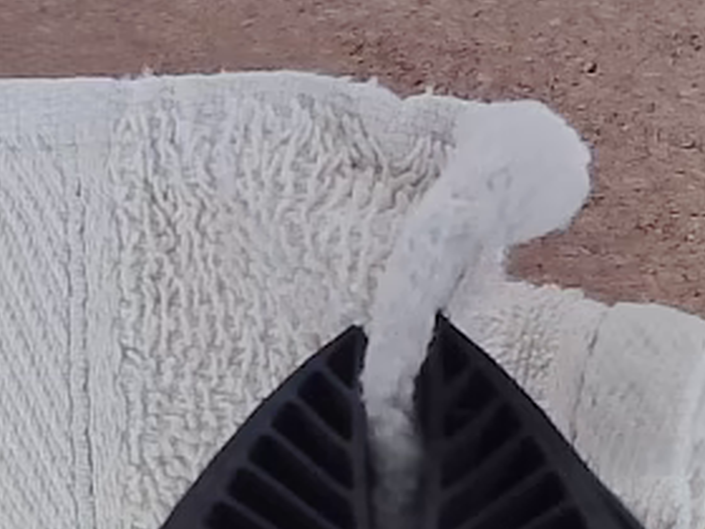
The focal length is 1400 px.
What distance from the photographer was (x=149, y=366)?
0.607 ft

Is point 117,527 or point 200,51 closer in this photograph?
point 117,527

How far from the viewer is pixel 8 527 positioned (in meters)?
0.185

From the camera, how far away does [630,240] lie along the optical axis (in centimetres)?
21.6

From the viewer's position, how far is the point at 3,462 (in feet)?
0.610

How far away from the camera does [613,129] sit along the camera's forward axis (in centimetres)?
22.2

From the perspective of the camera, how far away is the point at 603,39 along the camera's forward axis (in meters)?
0.227

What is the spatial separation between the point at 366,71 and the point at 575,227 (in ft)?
0.144

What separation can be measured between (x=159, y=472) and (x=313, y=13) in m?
0.090

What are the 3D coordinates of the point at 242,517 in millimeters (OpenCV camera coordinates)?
(-10, 22, 120)

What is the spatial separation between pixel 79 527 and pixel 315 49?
9.3cm

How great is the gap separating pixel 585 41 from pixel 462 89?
22mm

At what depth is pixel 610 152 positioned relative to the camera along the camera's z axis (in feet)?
0.724

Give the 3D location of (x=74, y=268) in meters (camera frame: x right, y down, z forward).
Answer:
(-0.039, 0.001, 0.189)

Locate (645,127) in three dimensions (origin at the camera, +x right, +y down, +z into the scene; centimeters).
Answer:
(4.7, -2.2, 22.1)

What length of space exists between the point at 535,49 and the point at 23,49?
0.090 metres

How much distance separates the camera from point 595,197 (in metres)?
0.219

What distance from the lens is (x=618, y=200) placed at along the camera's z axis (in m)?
0.218

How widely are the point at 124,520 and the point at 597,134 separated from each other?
0.322 ft
